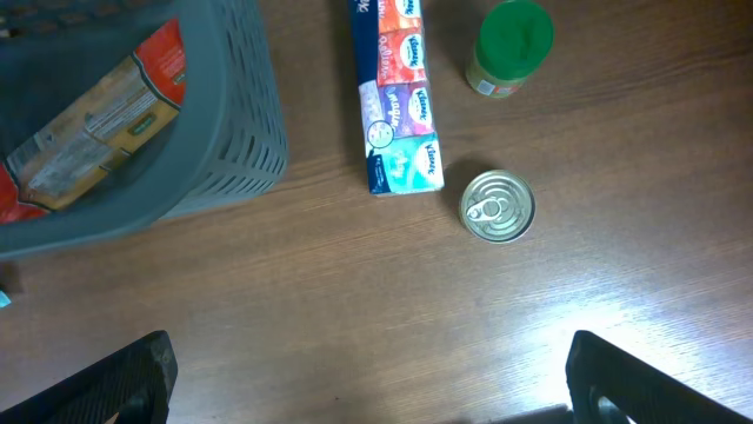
Operator: If you pull the green-lidded jar toward the centre of the photo, on which side of it are you, right or left? Format: JSON
Robot: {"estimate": "left"}
Operator: From the camera's view, if the gripper moved a little leftward, would the space between it and the green-lidded jar get larger or smaller? Format: JSON
Robot: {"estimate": "larger"}
